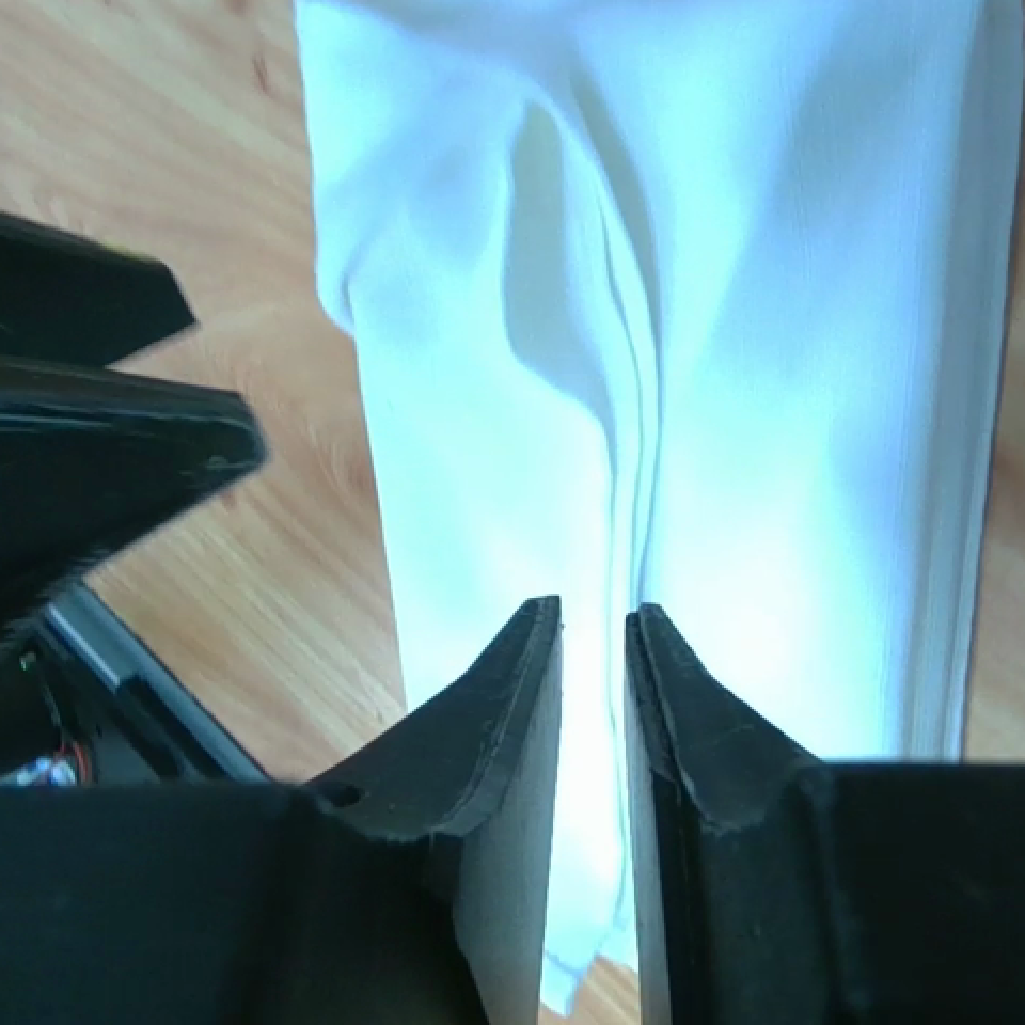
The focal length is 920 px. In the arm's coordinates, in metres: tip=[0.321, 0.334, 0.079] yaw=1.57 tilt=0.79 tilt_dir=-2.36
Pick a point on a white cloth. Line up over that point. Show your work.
White cloth: pixel (658, 287)
Spot straight below the gripper: (760, 505)
Error right in the image ≈ -0.024 m
Error up in the image ≈ 0.045 m
Image right, in the arm's axes = (cos(yaw), sin(yaw)) = (cos(1.57), sin(1.57)) = (0.001, 1.000)
Image up, in the arm's axes = (-sin(yaw), cos(yaw)) = (-1.000, 0.001)
Move = error right * image right + error up * image up = -0.024 * (0.001, 1.000) + 0.045 * (-1.000, 0.001) = (-0.045, -0.024) m
Target = tip + move = (0.321, 0.334) + (-0.045, -0.024) = (0.276, 0.310) m
Length of the move = sqrt((-0.045)^2 + (-0.024)^2) = 0.051 m
Lined up before moving (within 0.02 m)? 0.051 >= 0.02, so no
